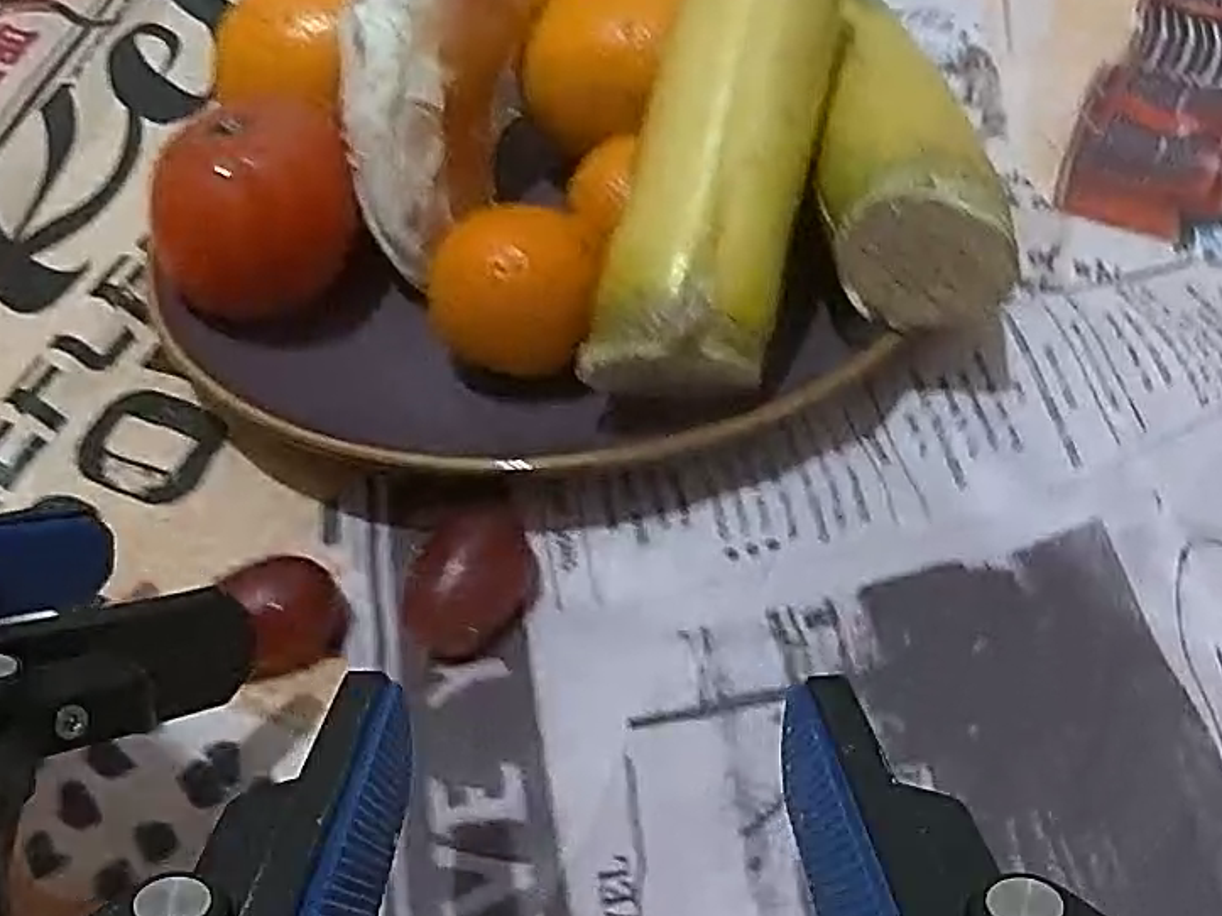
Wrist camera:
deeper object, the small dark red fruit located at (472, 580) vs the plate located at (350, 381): The plate
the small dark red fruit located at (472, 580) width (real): 27 mm
